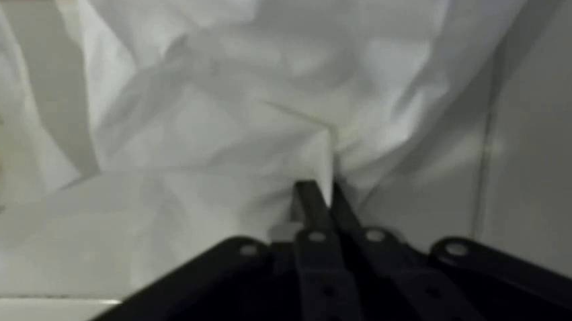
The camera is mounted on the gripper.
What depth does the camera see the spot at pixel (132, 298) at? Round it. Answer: 0.10 meters
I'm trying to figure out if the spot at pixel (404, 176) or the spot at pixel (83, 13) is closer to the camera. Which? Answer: the spot at pixel (83, 13)
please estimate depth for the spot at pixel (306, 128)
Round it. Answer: 0.16 meters
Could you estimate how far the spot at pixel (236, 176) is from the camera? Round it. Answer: 0.17 meters
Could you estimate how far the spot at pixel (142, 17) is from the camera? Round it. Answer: 0.15 meters
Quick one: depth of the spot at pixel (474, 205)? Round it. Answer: 0.18 meters
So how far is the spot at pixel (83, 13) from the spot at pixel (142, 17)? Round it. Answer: 0.02 meters
